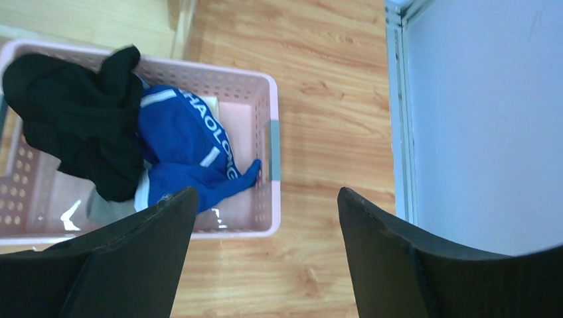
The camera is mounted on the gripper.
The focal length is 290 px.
[request] Left or right: which way must the jaws travel to line up with the pink basket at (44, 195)?
Options: left | right
[reply] left
[request] How far is the pink basket beyond where the jaws currently end, along the gripper axis?
Options: 10.1cm | 17.4cm
[reply] 10.1cm
